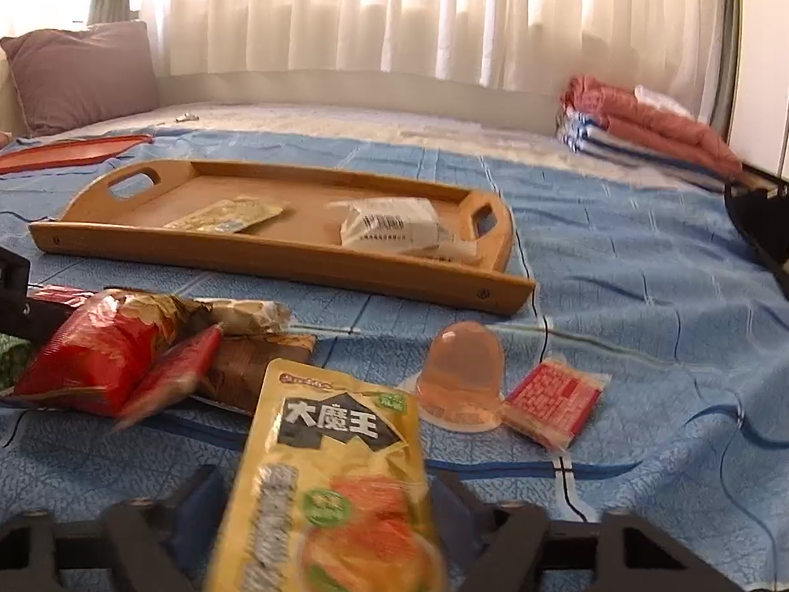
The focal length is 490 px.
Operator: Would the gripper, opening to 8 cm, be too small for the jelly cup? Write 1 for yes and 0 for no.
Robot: 0
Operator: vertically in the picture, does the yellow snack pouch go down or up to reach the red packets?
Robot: Up.
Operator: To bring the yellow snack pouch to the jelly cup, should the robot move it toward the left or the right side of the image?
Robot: Right.
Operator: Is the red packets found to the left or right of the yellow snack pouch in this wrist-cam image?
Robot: Left.
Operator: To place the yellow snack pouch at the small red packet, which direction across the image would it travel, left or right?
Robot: Right.
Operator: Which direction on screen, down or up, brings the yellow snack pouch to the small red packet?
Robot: Up.
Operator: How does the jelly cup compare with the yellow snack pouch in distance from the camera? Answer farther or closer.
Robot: Farther.
